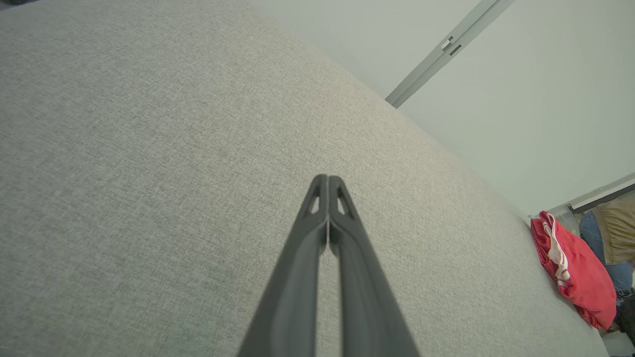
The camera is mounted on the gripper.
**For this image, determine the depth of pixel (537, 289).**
The camera depth at pixel (537, 289) is 14.2 in.

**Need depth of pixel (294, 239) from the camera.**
The estimated depth of pixel (294, 239) from the camera is 2.8 in.

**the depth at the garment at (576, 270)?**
The garment at (576, 270) appears at a camera distance of 16.2 in.

